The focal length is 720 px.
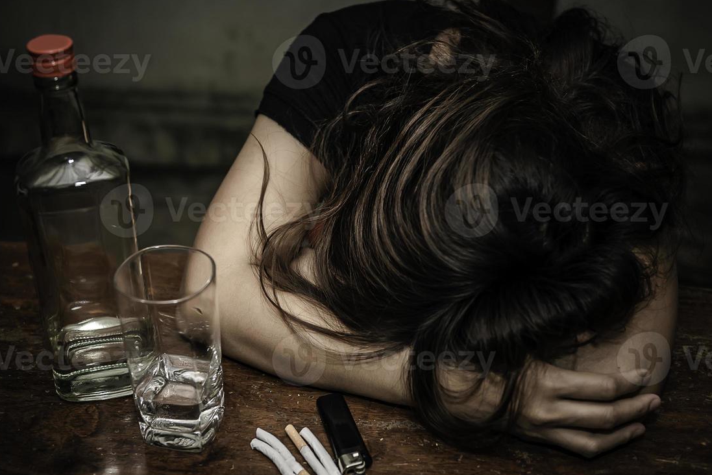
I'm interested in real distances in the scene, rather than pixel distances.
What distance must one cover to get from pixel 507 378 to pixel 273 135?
46 centimetres

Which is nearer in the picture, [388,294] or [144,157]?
[388,294]

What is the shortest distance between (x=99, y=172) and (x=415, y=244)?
344mm

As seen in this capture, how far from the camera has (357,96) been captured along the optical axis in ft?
3.23

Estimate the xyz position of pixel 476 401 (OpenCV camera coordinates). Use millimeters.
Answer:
(130, 178, 789)

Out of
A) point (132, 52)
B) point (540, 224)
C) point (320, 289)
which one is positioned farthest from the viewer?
point (132, 52)

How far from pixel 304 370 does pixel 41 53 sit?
451 millimetres

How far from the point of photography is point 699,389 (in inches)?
34.4

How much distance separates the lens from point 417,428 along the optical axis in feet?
2.68

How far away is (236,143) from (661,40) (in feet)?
3.60

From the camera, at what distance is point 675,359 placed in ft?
3.01

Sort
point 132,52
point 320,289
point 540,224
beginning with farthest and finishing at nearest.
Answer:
point 132,52 → point 320,289 → point 540,224

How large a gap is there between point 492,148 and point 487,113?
6 centimetres

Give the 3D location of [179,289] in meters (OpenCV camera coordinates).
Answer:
(-0.24, 0.07, 1.00)

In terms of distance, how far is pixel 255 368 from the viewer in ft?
2.97

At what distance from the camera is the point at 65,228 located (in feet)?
2.58

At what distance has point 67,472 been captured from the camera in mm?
749

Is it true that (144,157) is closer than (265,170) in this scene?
No

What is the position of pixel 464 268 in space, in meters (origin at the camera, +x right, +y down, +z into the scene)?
(0.11, 0.03, 0.76)

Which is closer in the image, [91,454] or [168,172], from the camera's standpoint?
[91,454]

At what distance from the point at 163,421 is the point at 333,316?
0.23m

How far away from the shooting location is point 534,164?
77cm

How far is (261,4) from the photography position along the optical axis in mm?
1797
